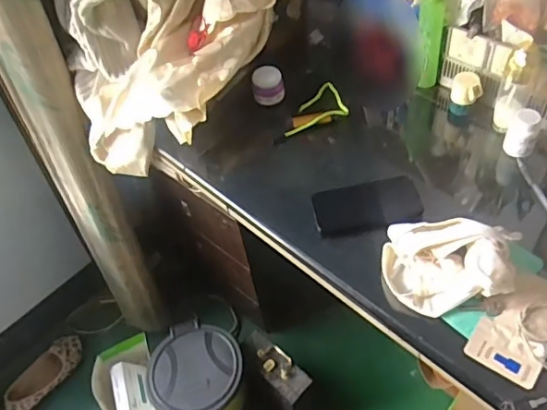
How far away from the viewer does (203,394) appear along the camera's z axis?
1190 millimetres

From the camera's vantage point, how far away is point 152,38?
95.2 centimetres

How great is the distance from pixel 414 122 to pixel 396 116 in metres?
0.054

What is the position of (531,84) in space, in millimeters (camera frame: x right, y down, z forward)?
(424, -198, 831)

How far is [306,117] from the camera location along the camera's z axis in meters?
0.948

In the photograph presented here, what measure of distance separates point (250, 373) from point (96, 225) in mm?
531

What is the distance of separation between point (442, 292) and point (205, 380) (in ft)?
2.355

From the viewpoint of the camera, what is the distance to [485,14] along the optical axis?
0.849 meters

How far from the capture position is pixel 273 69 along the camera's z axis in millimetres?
953

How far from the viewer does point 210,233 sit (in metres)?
1.299

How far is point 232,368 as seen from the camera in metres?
1.212

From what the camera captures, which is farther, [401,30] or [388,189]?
[401,30]

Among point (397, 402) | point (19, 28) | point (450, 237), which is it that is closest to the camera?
point (450, 237)

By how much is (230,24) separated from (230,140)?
0.671 feet

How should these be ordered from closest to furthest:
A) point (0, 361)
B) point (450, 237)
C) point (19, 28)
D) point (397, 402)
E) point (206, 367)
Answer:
point (450, 237) → point (19, 28) → point (206, 367) → point (397, 402) → point (0, 361)

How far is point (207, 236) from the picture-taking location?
52.31 inches

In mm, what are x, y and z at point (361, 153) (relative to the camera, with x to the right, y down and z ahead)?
(206, -119, 1199)

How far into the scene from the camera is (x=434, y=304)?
0.675 m

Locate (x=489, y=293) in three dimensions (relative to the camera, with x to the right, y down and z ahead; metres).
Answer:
(0.273, 0.112, 0.643)

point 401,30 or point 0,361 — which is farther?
point 0,361

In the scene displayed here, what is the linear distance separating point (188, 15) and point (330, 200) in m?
0.442

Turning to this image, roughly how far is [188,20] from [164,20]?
0.141 ft

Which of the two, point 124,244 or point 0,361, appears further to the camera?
point 0,361
